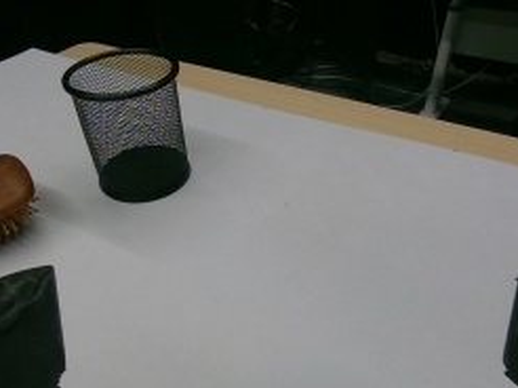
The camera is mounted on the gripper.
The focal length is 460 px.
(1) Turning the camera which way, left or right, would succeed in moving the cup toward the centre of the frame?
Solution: Left
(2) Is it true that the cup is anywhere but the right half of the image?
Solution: Yes
